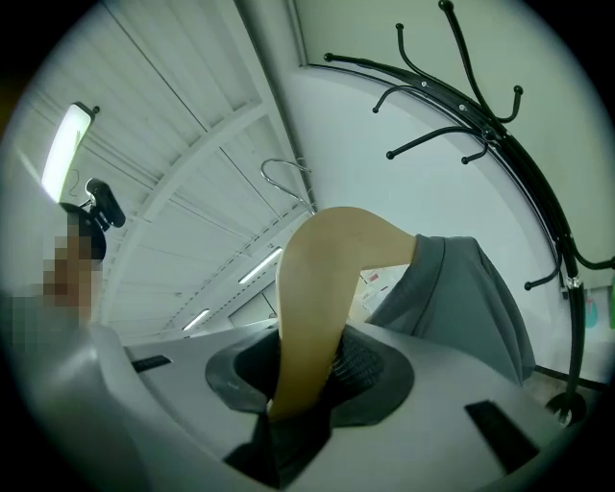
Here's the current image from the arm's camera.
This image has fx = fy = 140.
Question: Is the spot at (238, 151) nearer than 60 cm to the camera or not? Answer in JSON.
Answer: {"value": false}

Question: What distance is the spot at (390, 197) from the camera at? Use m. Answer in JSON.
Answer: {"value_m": 0.877}

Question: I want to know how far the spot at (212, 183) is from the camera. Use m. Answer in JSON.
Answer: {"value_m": 1.309}

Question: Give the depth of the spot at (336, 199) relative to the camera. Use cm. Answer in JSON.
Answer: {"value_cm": 172.4}

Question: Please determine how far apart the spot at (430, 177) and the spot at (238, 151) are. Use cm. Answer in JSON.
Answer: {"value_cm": 157.5}

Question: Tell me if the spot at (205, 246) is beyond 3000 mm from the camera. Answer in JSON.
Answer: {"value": false}

